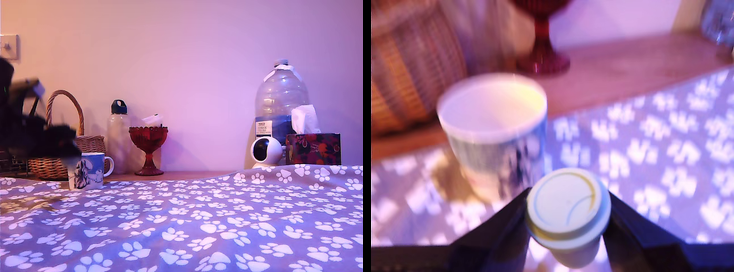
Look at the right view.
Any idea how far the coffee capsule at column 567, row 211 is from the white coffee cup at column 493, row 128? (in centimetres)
16.7
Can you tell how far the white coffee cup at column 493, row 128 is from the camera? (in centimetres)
24.8
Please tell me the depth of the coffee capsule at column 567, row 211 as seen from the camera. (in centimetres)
9.8
